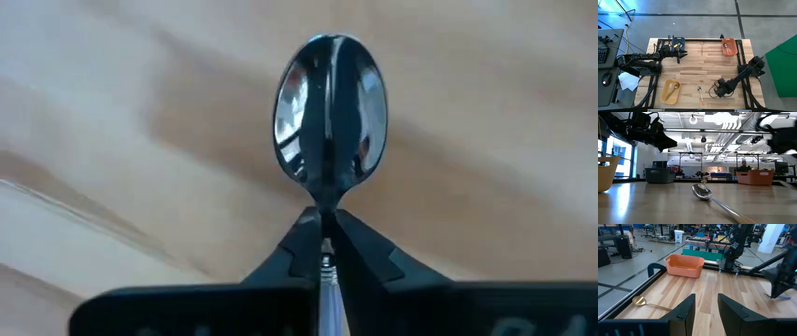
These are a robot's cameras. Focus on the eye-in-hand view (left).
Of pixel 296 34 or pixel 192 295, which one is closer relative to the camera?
pixel 192 295

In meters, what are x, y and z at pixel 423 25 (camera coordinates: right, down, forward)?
(0.040, -0.048, 0.101)

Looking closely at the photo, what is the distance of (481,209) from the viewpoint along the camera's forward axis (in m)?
0.114

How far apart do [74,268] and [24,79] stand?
0.279 feet

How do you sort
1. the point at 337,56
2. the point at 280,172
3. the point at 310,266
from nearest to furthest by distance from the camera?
1. the point at 310,266
2. the point at 337,56
3. the point at 280,172

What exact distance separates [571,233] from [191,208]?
0.149 meters

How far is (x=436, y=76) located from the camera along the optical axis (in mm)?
104

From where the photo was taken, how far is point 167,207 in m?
0.127

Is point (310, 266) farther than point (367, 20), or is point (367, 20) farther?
point (367, 20)

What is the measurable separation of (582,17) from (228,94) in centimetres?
12.0

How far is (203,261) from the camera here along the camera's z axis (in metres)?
0.132

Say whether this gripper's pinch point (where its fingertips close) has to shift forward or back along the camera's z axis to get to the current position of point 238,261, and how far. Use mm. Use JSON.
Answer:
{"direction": "forward", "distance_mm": 21}

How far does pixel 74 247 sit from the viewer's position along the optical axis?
0.449 ft

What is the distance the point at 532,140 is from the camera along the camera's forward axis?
10.6 cm

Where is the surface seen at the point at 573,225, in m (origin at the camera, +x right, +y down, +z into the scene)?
(0.101, 0.022, 0.113)

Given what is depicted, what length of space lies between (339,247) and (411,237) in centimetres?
4.7

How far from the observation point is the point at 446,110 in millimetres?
107

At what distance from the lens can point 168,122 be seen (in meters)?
0.118

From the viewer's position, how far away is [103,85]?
0.381ft

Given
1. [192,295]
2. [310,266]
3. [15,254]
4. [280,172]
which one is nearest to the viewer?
[192,295]

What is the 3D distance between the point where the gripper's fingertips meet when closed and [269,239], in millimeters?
33

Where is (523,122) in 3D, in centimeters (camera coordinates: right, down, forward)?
(7.6, -1.6, 10.5)

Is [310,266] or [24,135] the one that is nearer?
[310,266]

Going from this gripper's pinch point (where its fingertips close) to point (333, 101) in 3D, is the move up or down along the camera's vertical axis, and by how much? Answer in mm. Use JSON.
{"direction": "up", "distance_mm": 39}

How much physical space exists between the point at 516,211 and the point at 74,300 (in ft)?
0.656

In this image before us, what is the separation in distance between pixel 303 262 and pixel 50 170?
127mm

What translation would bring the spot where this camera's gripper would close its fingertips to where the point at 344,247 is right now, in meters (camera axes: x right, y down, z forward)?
(0.000, 0.003, -0.027)
